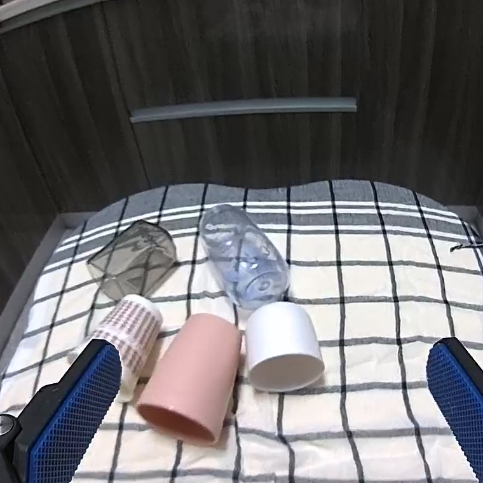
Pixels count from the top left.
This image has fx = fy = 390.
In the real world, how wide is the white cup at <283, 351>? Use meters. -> 0.064 meters
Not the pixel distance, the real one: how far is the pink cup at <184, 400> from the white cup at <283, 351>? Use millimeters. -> 91 millimeters
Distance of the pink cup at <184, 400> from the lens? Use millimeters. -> 283 millimeters
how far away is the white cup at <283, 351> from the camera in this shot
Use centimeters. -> 31.4 centimeters
